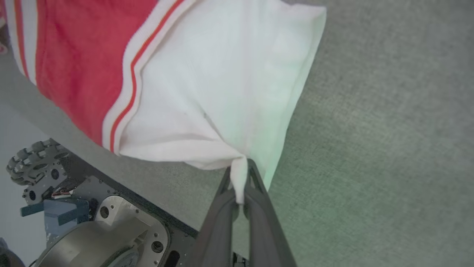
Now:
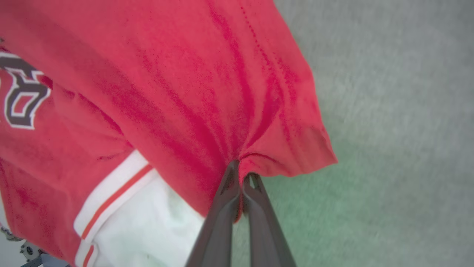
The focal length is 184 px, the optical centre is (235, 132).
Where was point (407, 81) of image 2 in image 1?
out of view
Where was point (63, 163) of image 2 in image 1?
out of view
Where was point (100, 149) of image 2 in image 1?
out of view
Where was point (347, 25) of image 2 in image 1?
out of view
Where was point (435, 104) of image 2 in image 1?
out of view
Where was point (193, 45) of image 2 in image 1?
out of view
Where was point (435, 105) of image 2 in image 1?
out of view
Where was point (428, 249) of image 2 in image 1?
out of view
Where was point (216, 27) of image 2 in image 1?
out of view
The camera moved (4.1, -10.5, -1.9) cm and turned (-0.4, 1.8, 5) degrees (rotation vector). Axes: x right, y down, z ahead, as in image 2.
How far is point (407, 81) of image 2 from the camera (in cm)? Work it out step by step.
Same point in image 1: out of view, so can't triangulate
Depth by eye ≈ 9.9 cm
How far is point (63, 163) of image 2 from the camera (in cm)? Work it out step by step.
Same point in image 1: out of view, so can't triangulate
Depth by eye ≈ 11.8 cm
